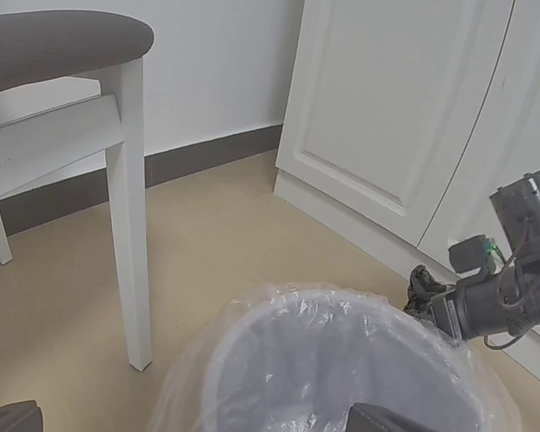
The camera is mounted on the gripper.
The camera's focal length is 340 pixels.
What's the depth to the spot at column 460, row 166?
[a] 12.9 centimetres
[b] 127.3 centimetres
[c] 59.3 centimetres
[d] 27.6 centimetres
[c]
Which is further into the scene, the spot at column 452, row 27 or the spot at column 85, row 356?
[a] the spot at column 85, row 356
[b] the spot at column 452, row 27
[b]
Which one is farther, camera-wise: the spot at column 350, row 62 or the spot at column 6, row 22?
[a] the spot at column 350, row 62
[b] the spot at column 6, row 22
[a]
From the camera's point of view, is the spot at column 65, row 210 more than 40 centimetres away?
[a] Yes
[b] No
[a]
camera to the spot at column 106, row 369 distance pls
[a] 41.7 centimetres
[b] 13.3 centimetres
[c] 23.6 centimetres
[a]
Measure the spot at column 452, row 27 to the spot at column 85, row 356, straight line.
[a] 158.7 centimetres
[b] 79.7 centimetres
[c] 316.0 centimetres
[b]
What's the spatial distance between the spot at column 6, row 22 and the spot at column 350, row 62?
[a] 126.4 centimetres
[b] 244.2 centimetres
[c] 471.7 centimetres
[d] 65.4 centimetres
[d]
